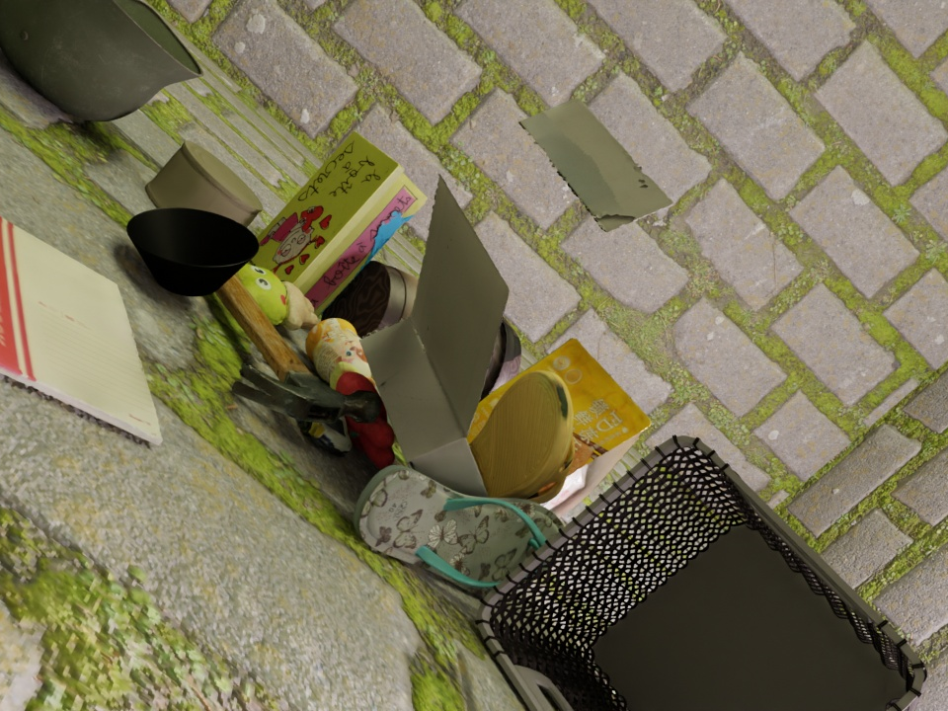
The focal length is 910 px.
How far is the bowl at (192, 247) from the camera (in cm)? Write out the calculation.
Endpoints: (133, 245), (259, 245)
Physical span ~ 12.0 cm
Span in the image = 259 - 133 = 126 px
Depth = focal length * physical span / span in the image = 910 * 12.0 / 126 = 86.7 cm
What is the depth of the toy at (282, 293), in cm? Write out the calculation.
Endpoints: (249, 263), (305, 329)
Physical span ~ 9.8 cm
Span in the image = sqrt((305 - 249)**2 + (329 - 263)**2) = 87 px
Depth = focal length * physical span / span in the image = 910 * 9.8 / 87 = 102.5 cm
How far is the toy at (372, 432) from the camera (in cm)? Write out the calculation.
Endpoints: (349, 371), (383, 468)
Physical span ~ 10.2 cm
Span in the image = sqrt((383 - 349)**2 + (468 - 371)**2) = 103 px
Depth = focal length * physical span / span in the image = 910 * 10.2 / 103 = 90.1 cm
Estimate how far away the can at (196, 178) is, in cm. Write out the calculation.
Endpoints: (170, 157), (248, 225)
Physical span ~ 12.7 cm
Span in the image = sqrt((248 - 170)**2 + (225 - 157)**2) = 103 px
Depth = focal length * physical span / span in the image = 910 * 12.7 / 103 = 112.2 cm
